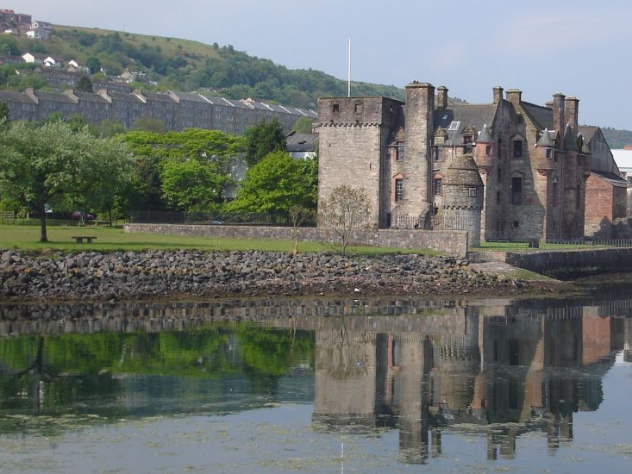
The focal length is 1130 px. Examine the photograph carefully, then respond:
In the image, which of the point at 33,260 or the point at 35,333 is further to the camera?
the point at 33,260

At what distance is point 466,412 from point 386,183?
1939 inches

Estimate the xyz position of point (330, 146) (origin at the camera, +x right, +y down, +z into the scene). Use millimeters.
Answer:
(949, -5835, 73437)

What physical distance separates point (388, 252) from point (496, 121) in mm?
22254

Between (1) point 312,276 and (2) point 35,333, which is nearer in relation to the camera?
(2) point 35,333

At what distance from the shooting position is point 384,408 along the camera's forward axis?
2406 centimetres

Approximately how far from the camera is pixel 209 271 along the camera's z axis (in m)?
45.5

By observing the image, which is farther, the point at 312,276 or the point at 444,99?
the point at 444,99

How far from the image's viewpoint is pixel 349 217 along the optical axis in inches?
2317

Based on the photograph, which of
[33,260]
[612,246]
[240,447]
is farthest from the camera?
[612,246]

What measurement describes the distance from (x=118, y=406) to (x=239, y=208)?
2122 inches

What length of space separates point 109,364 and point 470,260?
28301mm

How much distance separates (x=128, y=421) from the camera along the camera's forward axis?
74.1ft

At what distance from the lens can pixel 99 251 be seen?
153 feet

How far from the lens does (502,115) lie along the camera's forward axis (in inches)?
2874

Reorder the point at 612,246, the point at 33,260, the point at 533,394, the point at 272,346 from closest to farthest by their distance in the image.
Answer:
the point at 533,394 → the point at 272,346 → the point at 33,260 → the point at 612,246

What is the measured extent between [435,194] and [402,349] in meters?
40.1

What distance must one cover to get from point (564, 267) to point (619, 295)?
6.55 m

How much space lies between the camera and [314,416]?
23375 mm

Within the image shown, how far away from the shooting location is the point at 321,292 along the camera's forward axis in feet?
148

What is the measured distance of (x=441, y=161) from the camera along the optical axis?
71.2 m

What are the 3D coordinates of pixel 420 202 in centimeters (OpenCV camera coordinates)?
(655, -219, 7125)

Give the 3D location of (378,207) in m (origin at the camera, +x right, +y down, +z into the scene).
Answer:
(3.95, -1.89, 72.12)
